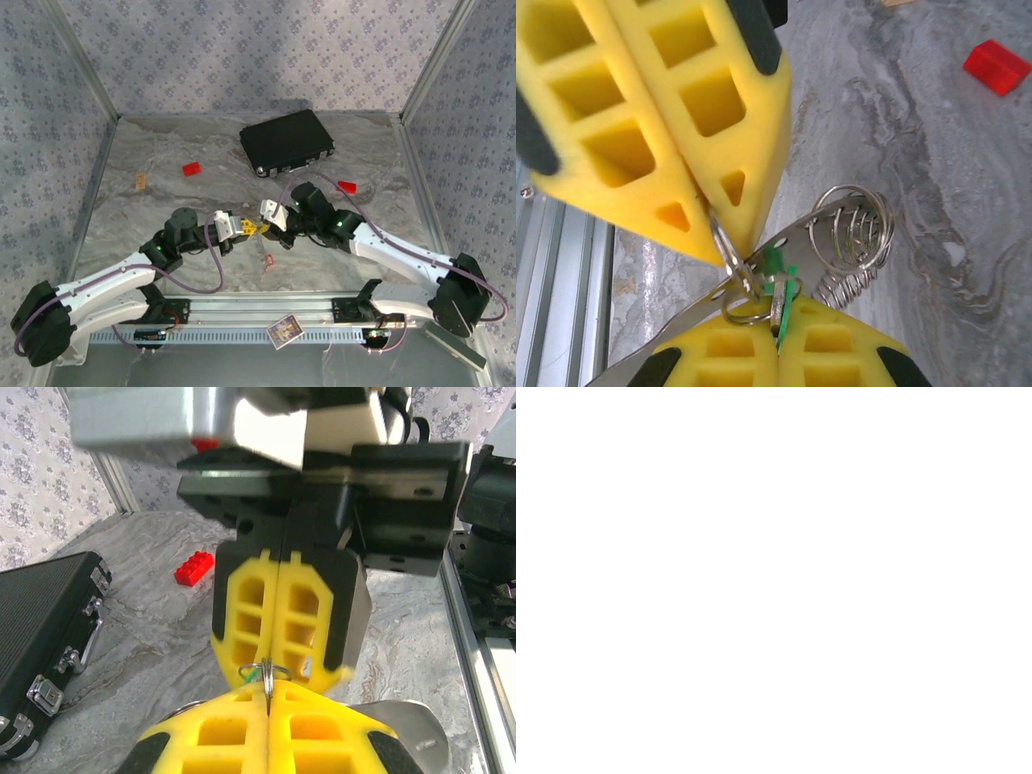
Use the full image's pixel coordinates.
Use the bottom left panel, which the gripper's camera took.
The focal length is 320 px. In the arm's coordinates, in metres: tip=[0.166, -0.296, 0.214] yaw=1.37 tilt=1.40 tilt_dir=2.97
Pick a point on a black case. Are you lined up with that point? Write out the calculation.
Black case: at (40, 621)
Going straight down, the gripper lands at: (266, 699)
Error right in the picture ≈ -0.289 m
Error up in the picture ≈ 0.213 m
Picture right, in the arm's axes = (cos(yaw), sin(yaw)) = (cos(1.37), sin(1.37)) = (0.199, 0.980)
Picture up, in the arm's axes = (-sin(yaw), cos(yaw)) = (-0.980, 0.199)
Move = error right × picture right + error up × picture up = -0.289 × (0.199, 0.980) + 0.213 × (-0.980, 0.199) = (-0.266, -0.241) m
New position = tip + move = (0.166, -0.296) + (-0.266, -0.241) = (-0.100, -0.537) m
Distance to move = √((-0.266)² + (-0.241)²) = 0.359 m
Lined up (within 0.02 m)? 0.359 ≥ 0.02, so no
